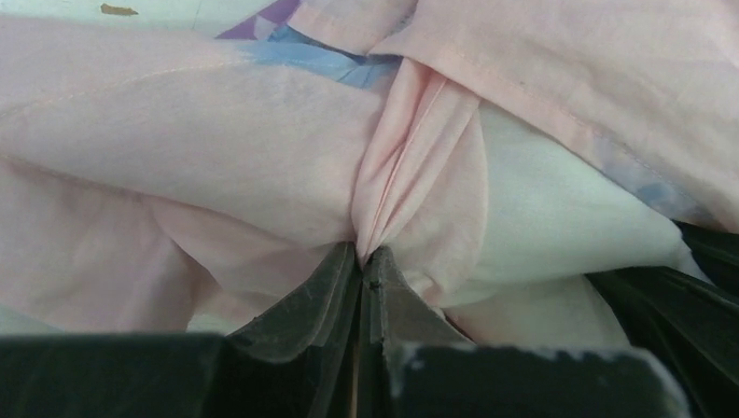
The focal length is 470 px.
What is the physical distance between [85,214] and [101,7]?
0.267 feet

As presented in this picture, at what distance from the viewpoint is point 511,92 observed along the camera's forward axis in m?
0.138

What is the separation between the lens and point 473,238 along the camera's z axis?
0.444 feet

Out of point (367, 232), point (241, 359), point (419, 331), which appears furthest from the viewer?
point (367, 232)

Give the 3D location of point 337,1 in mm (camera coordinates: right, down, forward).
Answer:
(-11, -72, 160)

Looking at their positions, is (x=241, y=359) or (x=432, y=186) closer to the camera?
(x=241, y=359)

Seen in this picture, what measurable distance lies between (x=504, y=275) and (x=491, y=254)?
0.011 m

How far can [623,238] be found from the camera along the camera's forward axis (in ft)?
0.460

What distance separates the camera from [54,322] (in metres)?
0.164

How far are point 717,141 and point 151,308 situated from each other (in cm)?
19.1

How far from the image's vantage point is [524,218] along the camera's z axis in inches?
5.33

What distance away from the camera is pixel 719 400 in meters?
0.126

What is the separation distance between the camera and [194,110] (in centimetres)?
14.0

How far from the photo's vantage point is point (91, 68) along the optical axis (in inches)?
5.96

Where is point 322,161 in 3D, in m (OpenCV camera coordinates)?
(-0.014, -0.014, 0.137)

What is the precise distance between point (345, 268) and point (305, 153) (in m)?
0.039

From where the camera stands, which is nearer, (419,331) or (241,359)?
(241,359)
